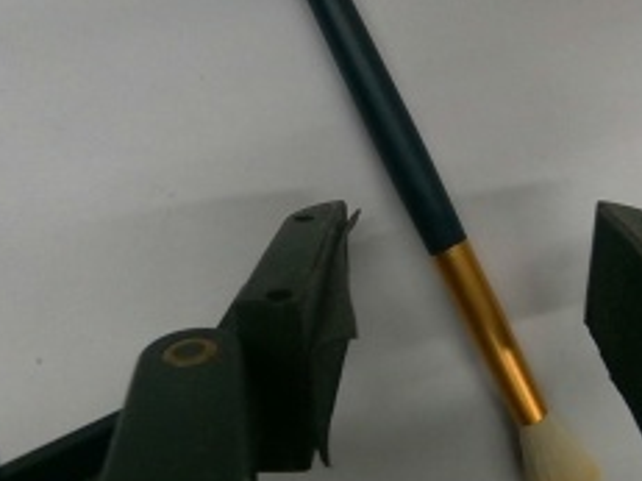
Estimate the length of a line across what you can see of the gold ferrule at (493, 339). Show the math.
Actual span ≈ 3.7 cm
Edges: (450, 247), (532, 420)
Apparent span = √((532 - 450)² + (420 - 247)²) = 191 px
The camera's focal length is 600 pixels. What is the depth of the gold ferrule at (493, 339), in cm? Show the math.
Depth = focal length × actual span / apparent span = 600 × 3.7 / 191 = 11.6 cm
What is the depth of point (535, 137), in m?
0.117
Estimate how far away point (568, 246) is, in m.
0.118
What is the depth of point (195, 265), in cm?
11.0
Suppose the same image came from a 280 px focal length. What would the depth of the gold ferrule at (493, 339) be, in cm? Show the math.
Depth = focal length × actual span / apparent span = 280 × 3.7 / 191 = 5.4 cm
